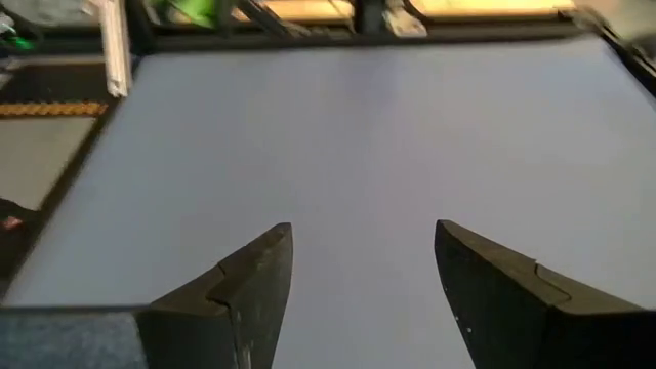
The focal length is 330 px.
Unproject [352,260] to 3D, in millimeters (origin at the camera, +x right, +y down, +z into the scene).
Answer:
(22, 70, 299)

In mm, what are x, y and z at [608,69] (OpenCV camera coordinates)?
(407, -165, 477)

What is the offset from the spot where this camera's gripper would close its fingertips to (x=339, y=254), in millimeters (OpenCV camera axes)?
(1, 46, 194)

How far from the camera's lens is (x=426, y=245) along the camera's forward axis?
0.307m

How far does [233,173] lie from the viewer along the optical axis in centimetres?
36.7

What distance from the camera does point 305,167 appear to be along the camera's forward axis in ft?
1.213

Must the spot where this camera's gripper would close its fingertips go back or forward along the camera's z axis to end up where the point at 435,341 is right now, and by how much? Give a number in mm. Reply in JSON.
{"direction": "forward", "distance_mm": 147}

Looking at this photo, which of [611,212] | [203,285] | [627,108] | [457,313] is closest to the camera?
[203,285]

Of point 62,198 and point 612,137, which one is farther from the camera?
point 612,137

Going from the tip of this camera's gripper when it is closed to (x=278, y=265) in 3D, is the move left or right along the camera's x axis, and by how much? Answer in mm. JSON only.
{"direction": "left", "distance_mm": 23}

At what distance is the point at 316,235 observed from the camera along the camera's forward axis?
31.7 centimetres

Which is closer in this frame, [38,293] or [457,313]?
[457,313]

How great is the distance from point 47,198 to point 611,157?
2.031ft

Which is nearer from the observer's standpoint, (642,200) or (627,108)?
(642,200)

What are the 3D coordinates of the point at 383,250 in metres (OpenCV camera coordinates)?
(0.052, 0.062, 0.305)

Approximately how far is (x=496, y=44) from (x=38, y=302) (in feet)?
2.141

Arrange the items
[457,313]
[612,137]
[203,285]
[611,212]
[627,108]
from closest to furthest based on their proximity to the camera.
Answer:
[203,285] → [457,313] → [611,212] → [612,137] → [627,108]

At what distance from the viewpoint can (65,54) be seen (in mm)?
534

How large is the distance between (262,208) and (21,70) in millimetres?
486

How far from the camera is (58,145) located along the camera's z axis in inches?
15.81

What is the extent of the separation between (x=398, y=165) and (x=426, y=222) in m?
0.077

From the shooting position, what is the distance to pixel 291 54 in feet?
1.691

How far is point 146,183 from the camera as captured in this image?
36.0 centimetres

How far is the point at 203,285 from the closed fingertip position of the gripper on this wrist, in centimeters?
5.6

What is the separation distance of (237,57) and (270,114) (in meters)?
0.153

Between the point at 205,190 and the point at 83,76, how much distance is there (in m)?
0.323

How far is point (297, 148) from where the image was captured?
0.388 m
